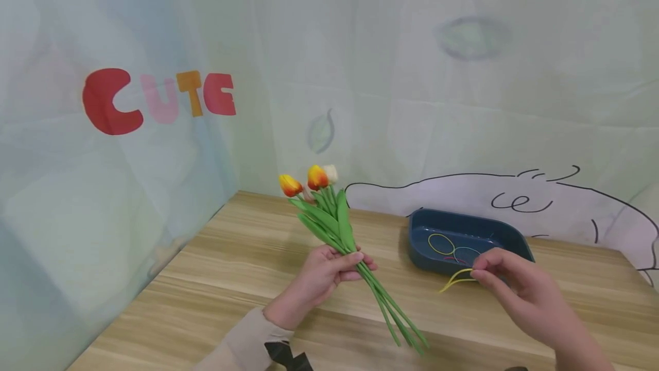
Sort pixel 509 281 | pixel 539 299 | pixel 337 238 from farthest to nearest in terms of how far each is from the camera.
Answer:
1. pixel 337 238
2. pixel 509 281
3. pixel 539 299

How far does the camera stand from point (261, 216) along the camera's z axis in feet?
2.105

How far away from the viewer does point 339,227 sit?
0.375m

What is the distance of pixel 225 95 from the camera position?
55.2cm

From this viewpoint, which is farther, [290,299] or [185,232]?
[185,232]

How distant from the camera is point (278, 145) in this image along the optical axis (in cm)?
61.4

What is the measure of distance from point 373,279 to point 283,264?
233mm

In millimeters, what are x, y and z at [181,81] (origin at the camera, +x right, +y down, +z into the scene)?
(-288, -210, 458)

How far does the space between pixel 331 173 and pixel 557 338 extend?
0.351 metres

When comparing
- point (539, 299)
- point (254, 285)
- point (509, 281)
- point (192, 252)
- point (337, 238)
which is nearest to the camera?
point (539, 299)

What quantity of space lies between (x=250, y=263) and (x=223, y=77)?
0.434 m

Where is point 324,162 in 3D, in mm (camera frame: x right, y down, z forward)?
(-36, -64, 618)

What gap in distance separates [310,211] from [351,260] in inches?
3.90

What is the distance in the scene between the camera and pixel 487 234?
2.021 feet

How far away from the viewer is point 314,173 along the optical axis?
1.261 ft

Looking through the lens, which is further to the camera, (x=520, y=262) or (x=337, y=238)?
(x=337, y=238)

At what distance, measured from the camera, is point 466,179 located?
0.579 m

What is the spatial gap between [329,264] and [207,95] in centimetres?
46.8

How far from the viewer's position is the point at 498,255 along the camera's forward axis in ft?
0.923

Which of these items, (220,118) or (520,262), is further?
(220,118)

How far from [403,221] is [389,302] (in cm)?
32.5

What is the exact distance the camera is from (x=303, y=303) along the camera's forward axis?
329 millimetres

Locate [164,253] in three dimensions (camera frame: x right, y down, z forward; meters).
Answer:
(-0.350, 0.149, 0.502)
